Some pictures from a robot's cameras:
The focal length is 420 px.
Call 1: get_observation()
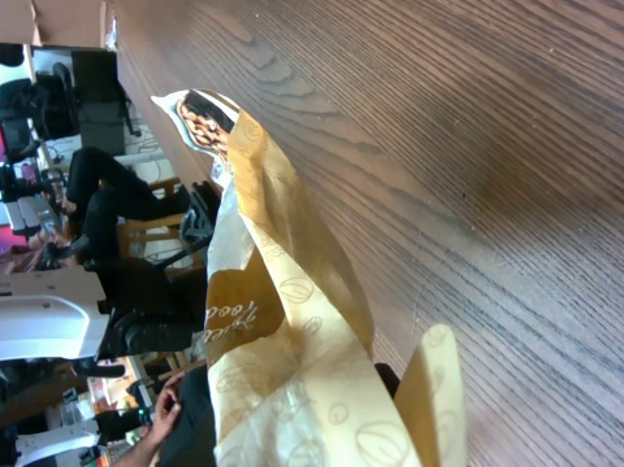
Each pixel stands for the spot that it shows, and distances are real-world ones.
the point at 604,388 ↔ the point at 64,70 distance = 418.9 centimeters
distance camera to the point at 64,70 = 349.0 centimeters
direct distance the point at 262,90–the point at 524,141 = 25.5 centimeters
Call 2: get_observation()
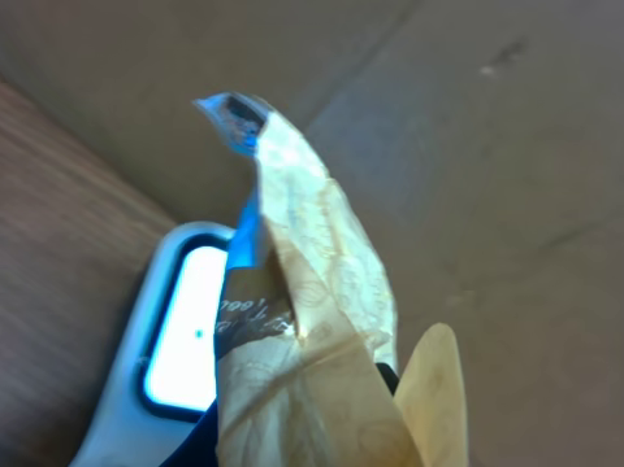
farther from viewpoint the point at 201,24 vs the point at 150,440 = the point at 201,24
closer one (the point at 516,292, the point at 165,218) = the point at 516,292
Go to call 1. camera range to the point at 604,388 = 19.2 centimeters
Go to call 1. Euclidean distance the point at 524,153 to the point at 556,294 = 7.1 centimeters
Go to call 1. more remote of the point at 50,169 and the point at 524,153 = the point at 50,169
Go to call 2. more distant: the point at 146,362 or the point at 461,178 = the point at 461,178
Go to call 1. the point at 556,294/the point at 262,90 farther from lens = the point at 262,90
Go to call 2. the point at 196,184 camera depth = 29.8 centimeters
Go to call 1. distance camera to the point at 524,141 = 19.8 centimeters
